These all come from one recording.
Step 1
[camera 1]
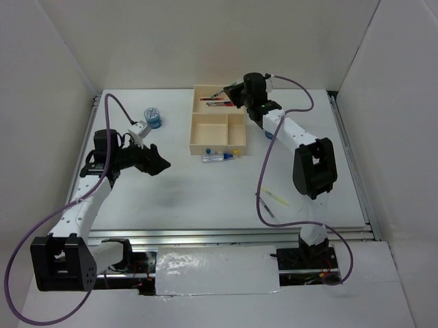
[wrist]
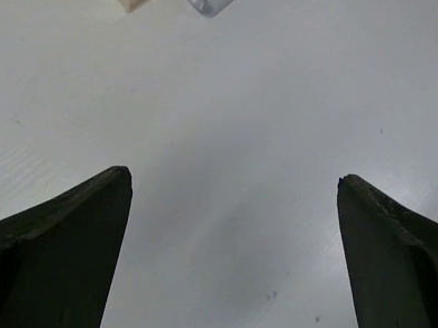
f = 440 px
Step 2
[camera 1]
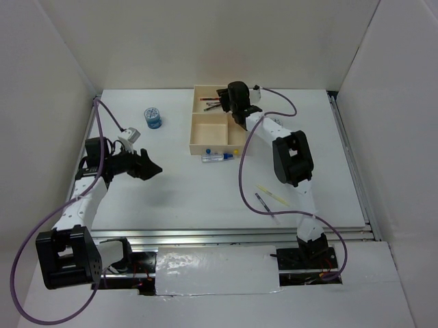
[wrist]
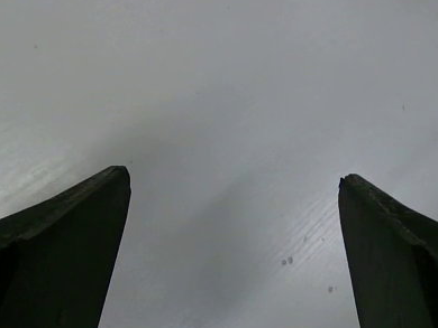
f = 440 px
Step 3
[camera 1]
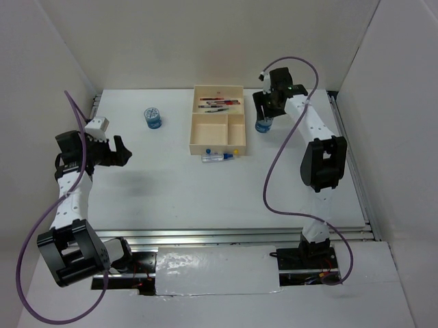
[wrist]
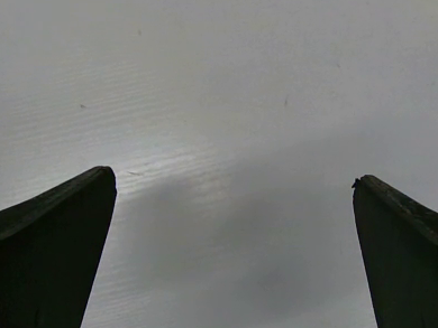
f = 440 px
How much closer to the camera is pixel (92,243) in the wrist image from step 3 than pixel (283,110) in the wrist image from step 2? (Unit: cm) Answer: 18.3 centimeters.
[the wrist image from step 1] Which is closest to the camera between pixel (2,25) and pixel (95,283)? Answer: Pixel (95,283).
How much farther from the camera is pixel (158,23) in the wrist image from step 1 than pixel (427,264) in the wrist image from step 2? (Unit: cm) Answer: 26.0 centimeters.
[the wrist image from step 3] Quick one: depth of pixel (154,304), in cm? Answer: Approx. 29.6 centimeters.
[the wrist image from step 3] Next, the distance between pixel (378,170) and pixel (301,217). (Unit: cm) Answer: Approx. 6.9 centimeters.
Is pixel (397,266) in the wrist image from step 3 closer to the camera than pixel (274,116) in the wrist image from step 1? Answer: Yes.
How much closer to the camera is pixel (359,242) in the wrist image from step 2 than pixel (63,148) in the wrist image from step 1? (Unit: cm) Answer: 18.5 centimeters.
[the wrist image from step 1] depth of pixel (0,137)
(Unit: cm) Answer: Approx. 29.6 centimeters.
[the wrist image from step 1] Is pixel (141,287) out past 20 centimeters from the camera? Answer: Yes.
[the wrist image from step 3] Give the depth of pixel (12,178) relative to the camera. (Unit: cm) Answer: Approx. 29.3 centimeters.
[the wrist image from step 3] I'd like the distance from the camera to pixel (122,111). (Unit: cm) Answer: Approx. 30.4 centimeters.
